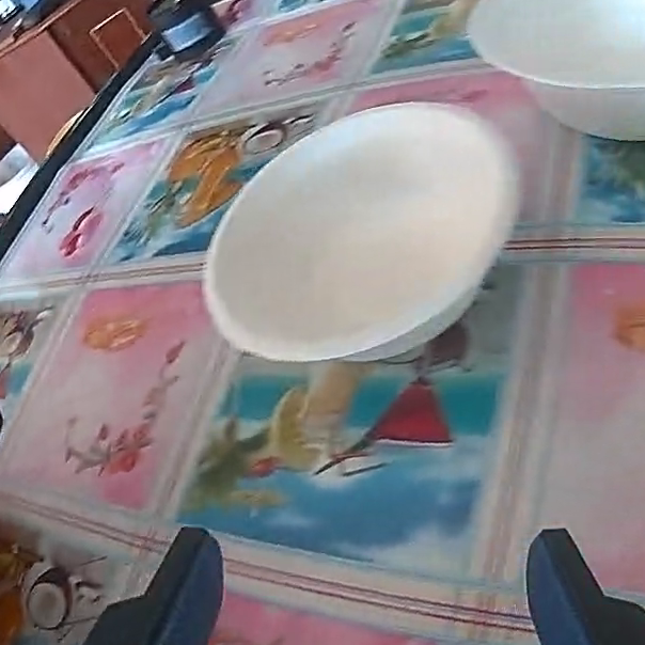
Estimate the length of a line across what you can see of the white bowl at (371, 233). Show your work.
Actual span ≈ 12.5 cm
Opposite edges: (212, 315), (514, 164)
Span in the image = √((514 − 212)² + (315 − 164)²) = 338 px
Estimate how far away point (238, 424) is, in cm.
27.2
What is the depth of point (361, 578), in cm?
21.3
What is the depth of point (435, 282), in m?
0.265
